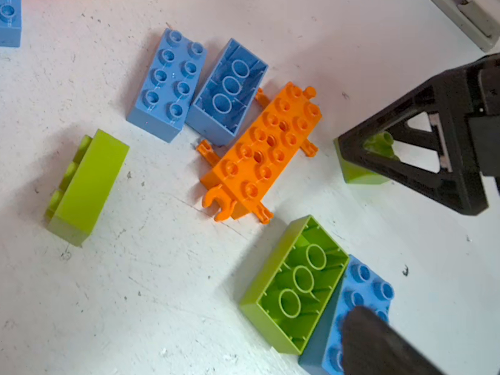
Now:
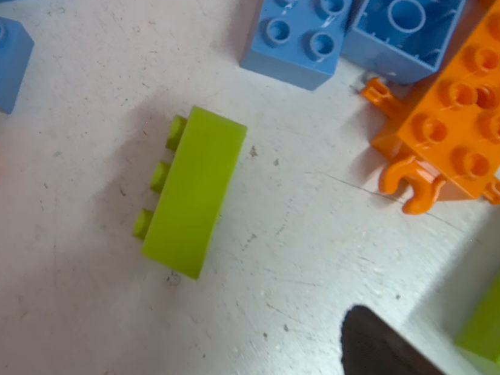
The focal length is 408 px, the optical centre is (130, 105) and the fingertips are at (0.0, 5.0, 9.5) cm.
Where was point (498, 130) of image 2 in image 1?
[264, 174]
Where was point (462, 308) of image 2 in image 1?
[243, 285]
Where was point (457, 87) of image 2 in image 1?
[245, 148]
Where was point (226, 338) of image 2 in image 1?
[98, 299]
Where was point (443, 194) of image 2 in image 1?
[235, 210]
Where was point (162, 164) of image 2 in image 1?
[70, 168]
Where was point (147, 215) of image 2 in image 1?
[55, 203]
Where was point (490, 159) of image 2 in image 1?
[259, 189]
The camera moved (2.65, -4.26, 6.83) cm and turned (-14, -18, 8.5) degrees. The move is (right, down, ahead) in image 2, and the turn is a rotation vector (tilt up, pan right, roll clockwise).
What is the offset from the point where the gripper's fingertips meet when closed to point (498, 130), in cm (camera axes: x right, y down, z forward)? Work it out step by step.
In image 1: (264, 174)
Lens distortion: small
Corrected for the turn = (264, 174) rotated by (14, 18, -8.5) degrees = (430, 42)
Shift in y = 42 − 130 = -88 px
Pixels from centre = 42 − 105 = -63 px
Depth = (focal length × move down − pixels from centre × move ahead) ÷ shift = (408 × (-4.26) − (-63) × 6.83) ÷ (-88) = (-1738.08 − (-430.29)) ÷ (-88) = -1307.79 ÷ (-88) = 14.9 cm
Right of the camera = (x − centre x) × depth ÷ focal length = (498 − 130) × 14.9 ÷ 408 = 13.4 cm
Down from the camera = (y − centre y) × depth ÷ focal length = (130 − 105) × 14.9 ÷ 408 = 0.9 cm
From the fingertips = (right, down, depth) − fingertips = (13.4, 0.9, 14.9) − (0.0, 5.0, 9.5) = (13.4, -4.1, 5.4) cm
Would closing now pinch that exact spot? no
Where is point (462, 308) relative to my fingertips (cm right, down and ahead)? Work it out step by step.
In image 1: (243, 285)
Lens distortion: small
Corrected for the turn = (243, 285) rotated by (14, 18, -8.5) degrees = (406, 164)
Shift in y = 164 − 308 = -144 px
Pixels from centre = 164 − 105 = 59 px
Depth = (focal length × move down − pixels from centre × move ahead) ÷ shift = (408 × (-4.26) − 59 × 6.83) ÷ (-144) = (-1738.08 − 402.97) ÷ (-144) = -2141.05 ÷ (-144) = 14.9 cm
Right of the camera ≈ 12.2 cm
Down from the camera ≈ 7.0 cm
From the fingertips = (right, down, depth) − fingertips = (12.2, 7.0, 14.9) − (0.0, 5.0, 9.5) = (12.2, 2.0, 5.4) cm
Would closing now pinch that exact spot? no
